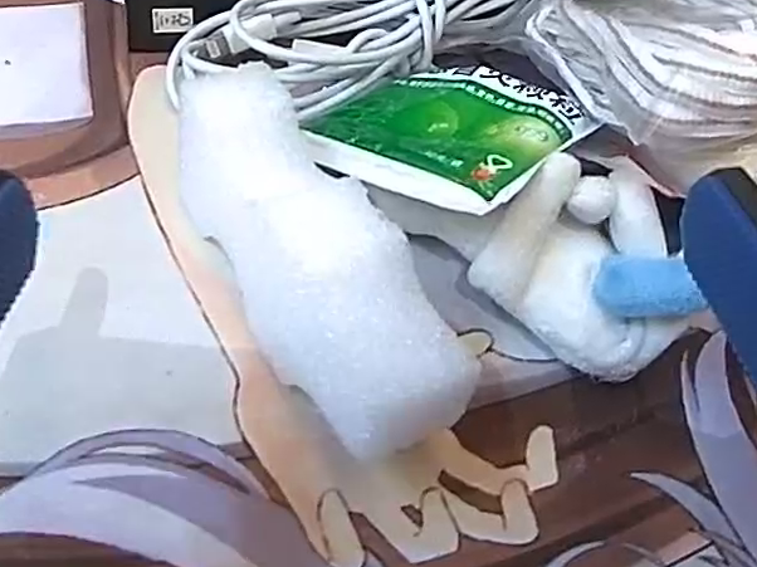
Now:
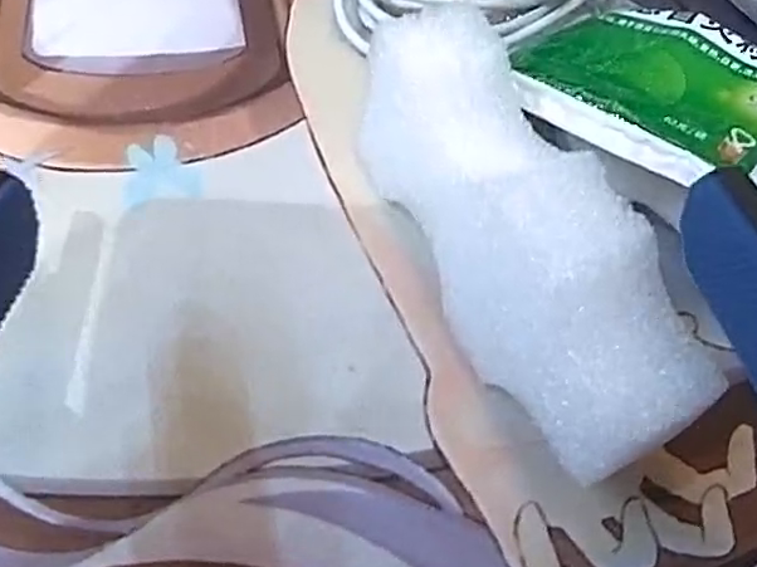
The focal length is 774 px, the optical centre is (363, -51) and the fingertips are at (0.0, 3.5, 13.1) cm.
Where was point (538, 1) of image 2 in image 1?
[342, 75]
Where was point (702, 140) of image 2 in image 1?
[458, 167]
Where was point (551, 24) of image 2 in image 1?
[354, 94]
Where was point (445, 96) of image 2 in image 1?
[240, 139]
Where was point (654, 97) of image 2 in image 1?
[424, 137]
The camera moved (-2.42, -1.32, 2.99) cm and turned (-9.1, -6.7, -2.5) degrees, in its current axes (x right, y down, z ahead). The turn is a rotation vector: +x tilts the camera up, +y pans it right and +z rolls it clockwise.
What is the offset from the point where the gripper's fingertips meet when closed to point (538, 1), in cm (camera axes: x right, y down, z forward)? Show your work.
In image 1: (342, 75)
Lens distortion: small
Without the rotation = (342, 75) rotated by (9.1, 6.7, 2.5) degrees = (430, -48)
Parallax in x = 430 - 538 = -108 px
Pixels from centre = 430 - 363 = 67 px
Depth = (focal length * move right - pixels from centre * move ahead) / parallax = (774 * (-2.42) - 67 * 2.99) / (-108) = (-1873.08 - 200.33) / (-108) = -2073.41 / (-108) = 19.2 cm
Right of the camera = (x - centre x) * depth / focal length = (538 - 363) * 19.2 / 774 = 4.3 cm
Down from the camera = (y - centre y) * depth / focal length = (1 - (-51)) * 19.2 / 774 = 1.3 cm
From the fingertips = (right, down, depth) - fingertips = (4.3, 1.3, 19.2) - (0.0, 3.5, 13.1) = (4.3, -2.2, 6.1) cm
Is that point where the fingertips would close? no
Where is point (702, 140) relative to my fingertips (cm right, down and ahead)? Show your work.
In image 1: (458, 167)
Lens distortion: too large to triangulate
Depth: about 13.5 cm
Right of the camera: about 6.5 cm
Down from the camera: about 3.6 cm
From the fingertips = (right, down, depth) - fingertips = (6.5, 3.6, 13.5) - (0.0, 3.5, 13.1) = (6.5, 0.1, 0.4) cm
Is that point where the fingertips would close? no
